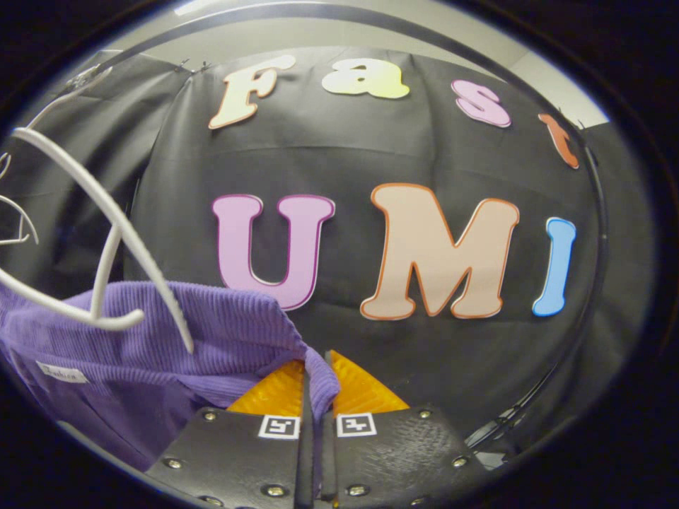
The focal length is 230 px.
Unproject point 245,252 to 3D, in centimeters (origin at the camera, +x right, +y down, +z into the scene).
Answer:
(-21.0, -0.7, 47.2)

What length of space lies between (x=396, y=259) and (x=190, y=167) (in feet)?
1.963

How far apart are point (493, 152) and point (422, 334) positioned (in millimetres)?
520

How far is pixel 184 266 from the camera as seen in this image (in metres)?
0.468

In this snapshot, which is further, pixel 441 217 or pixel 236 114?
pixel 236 114

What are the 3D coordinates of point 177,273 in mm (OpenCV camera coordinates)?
(-412, 54, 465)

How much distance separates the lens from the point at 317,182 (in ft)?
1.454

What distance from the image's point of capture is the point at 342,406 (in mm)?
75

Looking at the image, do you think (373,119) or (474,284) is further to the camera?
(373,119)

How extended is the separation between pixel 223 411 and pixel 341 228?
0.399 m

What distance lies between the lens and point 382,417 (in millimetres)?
61

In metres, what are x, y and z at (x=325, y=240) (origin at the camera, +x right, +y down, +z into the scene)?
(-0.027, -0.030, 0.437)

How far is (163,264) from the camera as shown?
465mm

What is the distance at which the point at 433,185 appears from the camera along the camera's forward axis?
40.9 centimetres

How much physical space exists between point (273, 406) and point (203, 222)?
53.6 cm

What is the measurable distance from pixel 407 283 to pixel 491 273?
18.9 centimetres

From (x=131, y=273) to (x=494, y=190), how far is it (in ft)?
3.189

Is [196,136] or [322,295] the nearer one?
[322,295]

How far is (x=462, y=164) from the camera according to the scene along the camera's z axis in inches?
16.17

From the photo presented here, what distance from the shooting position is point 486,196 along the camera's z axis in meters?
0.399

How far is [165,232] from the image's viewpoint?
1.557ft
